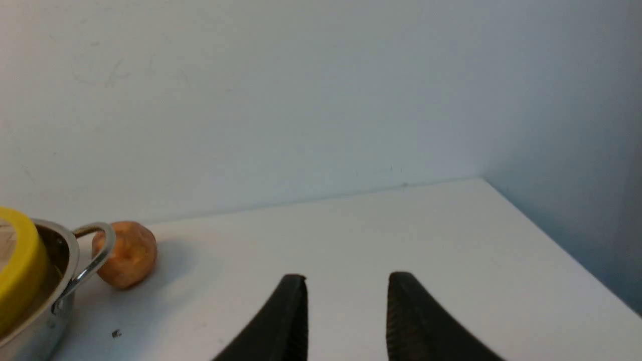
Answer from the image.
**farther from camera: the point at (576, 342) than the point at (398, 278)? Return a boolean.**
True

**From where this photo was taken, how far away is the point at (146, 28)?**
0.470 m.

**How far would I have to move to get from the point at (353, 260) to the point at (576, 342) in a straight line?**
0.206 m.

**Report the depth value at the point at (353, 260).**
0.467 m.

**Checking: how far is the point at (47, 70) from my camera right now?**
0.475 m.

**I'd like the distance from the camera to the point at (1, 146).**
0.507 m.

